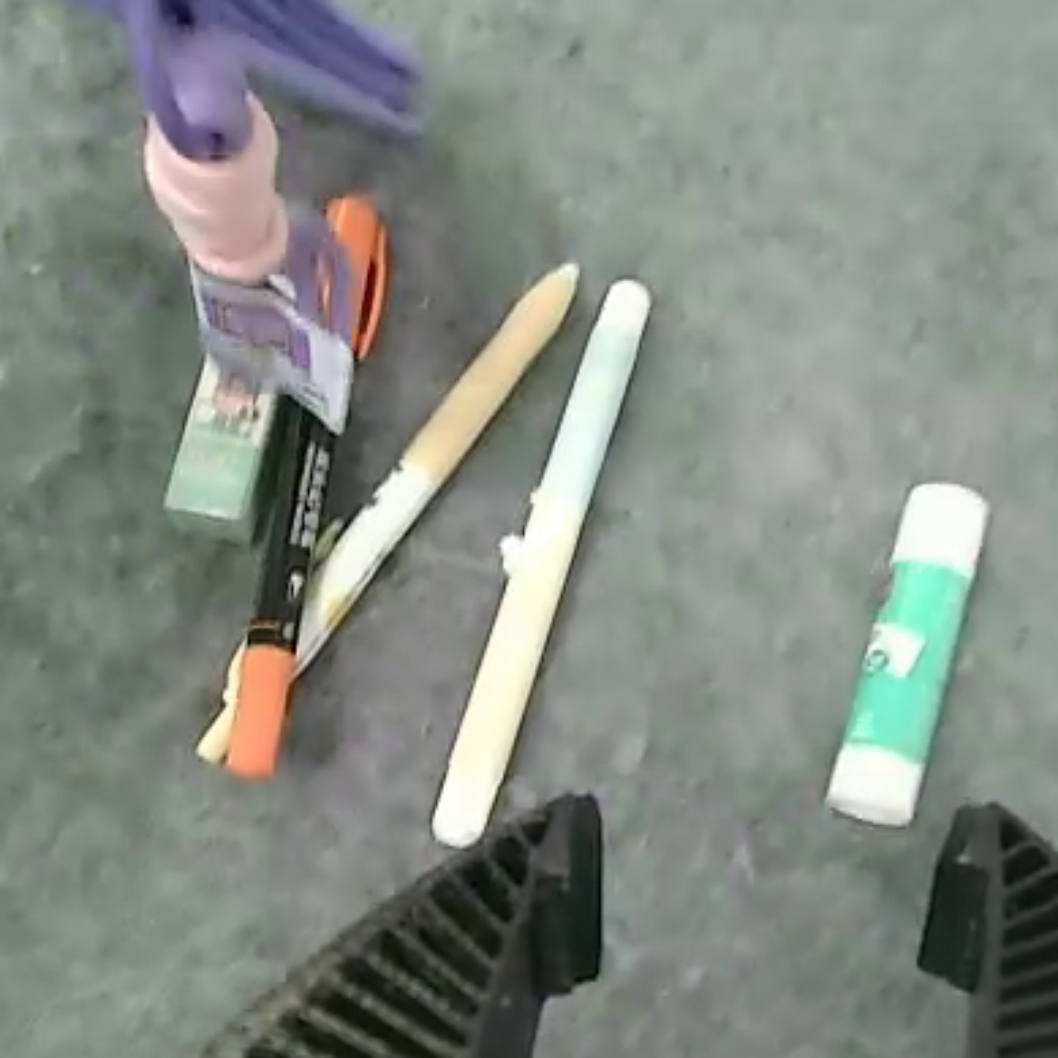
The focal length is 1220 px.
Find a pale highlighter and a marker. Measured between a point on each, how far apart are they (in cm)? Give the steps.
Pale highlighter: pixel (537, 564), depth ~ 27.7 cm
Marker: pixel (292, 539), depth ~ 25.9 cm
Gap across the image ~ 4.9 cm
Depth gap = 27.7 - 25.9 = 1.8 cm
Total distance = sqrt(gap across the image**2 + depth gap**2) = sqrt(4.9**2 + 1.8**2) = 5.2 cm
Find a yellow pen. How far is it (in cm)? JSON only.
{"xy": [463, 431], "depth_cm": 28.5}
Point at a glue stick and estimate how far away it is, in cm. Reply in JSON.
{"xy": [909, 654], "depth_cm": 28.1}
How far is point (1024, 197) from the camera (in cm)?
34.5
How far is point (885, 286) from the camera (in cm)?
32.7
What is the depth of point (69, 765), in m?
0.255
